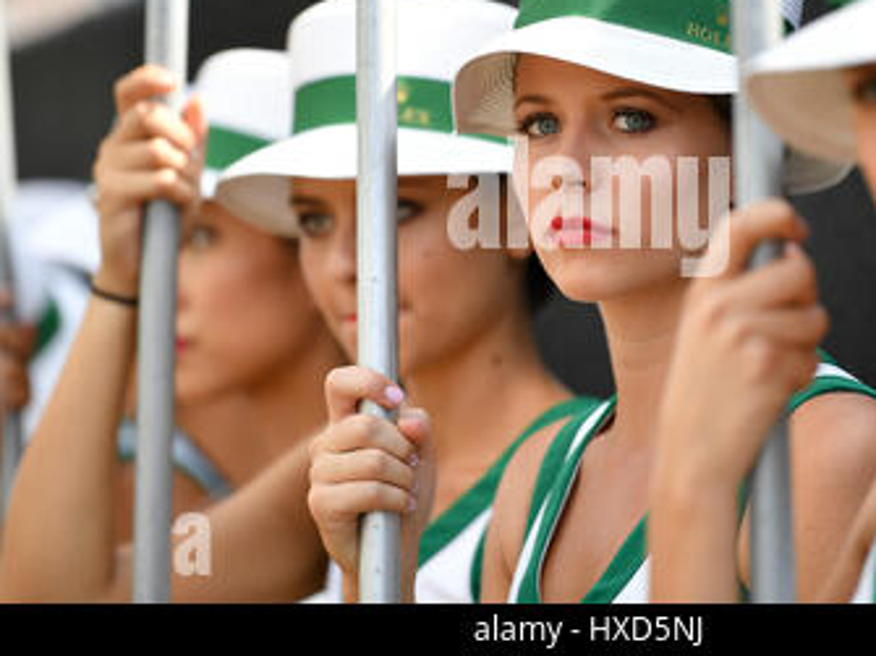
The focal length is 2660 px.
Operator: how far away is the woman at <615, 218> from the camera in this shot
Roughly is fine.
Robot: ~1.7 m
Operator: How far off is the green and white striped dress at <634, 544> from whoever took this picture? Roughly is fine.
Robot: ~1.7 m
